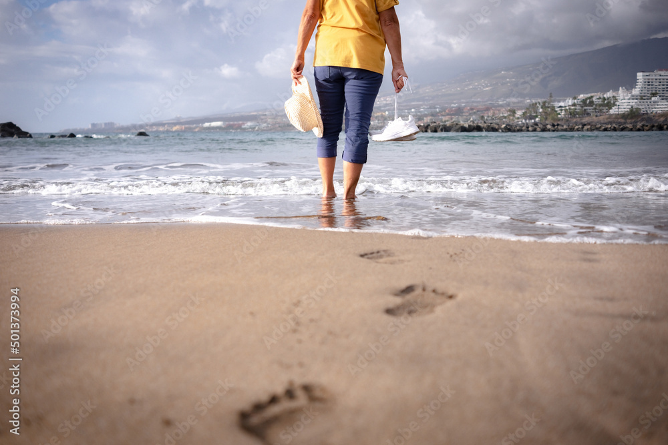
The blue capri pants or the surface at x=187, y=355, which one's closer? the surface at x=187, y=355
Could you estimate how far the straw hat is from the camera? approximately 2.76 m
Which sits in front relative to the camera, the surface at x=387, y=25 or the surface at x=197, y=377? the surface at x=197, y=377
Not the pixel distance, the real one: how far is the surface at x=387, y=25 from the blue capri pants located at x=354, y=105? approximately 0.51 m
